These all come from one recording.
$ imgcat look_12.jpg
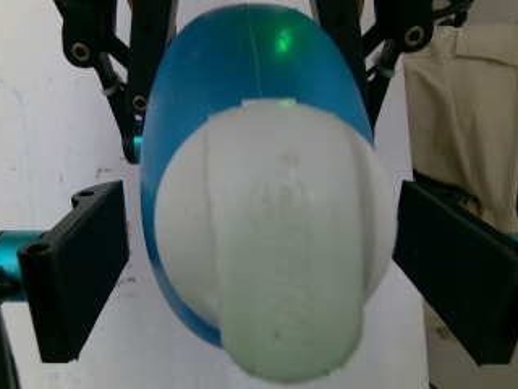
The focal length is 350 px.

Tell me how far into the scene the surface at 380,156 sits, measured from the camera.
287 mm

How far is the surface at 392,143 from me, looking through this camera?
288 mm

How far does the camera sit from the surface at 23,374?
269 mm

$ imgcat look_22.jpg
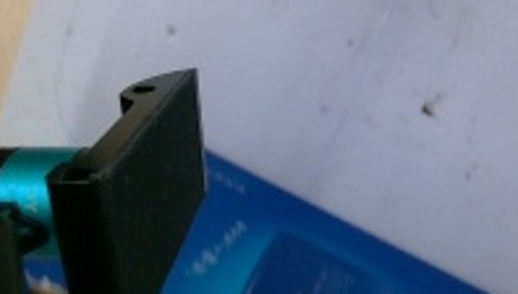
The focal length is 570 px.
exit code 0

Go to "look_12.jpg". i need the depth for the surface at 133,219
276 mm

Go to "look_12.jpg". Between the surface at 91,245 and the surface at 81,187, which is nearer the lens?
The surface at 91,245

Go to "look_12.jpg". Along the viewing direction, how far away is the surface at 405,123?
290 mm

